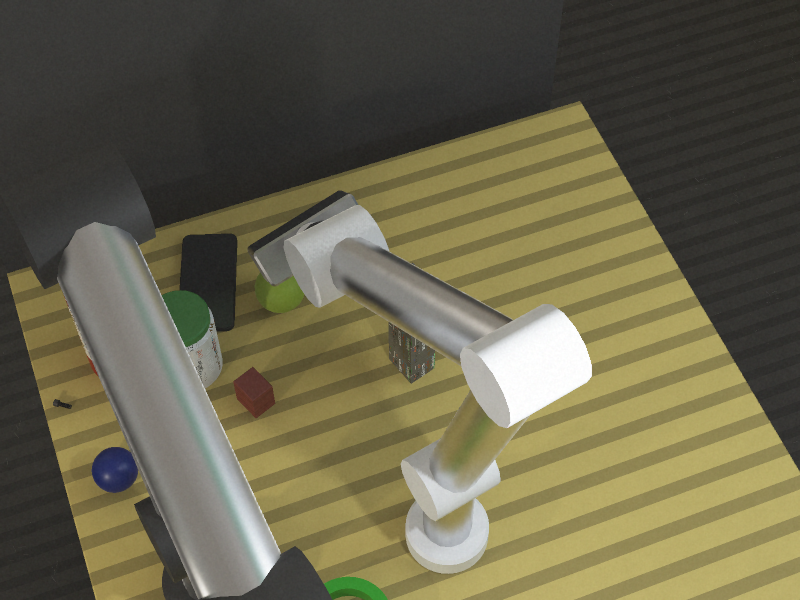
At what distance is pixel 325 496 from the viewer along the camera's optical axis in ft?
5.68

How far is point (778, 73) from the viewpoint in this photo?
2.96 meters

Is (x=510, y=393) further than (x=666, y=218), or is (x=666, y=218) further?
(x=666, y=218)

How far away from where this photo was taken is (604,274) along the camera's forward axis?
190.9cm

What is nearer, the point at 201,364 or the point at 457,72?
the point at 201,364

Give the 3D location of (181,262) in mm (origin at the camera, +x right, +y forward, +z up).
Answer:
(-301, 1915, 52)

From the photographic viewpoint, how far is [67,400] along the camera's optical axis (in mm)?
1807

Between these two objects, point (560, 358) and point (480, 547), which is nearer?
point (560, 358)

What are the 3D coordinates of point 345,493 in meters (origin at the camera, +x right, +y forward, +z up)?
(-0.068, 1.733, -0.241)

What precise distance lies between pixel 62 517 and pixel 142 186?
0.69 meters

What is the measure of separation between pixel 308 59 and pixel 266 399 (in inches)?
19.62

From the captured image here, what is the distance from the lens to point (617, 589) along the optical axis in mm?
1663

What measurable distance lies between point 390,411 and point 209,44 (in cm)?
54.6

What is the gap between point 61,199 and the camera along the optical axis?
1.14 metres

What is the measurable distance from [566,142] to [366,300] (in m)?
0.79

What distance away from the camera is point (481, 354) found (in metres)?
1.15

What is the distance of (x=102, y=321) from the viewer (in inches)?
44.27

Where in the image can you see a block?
[254, 392]
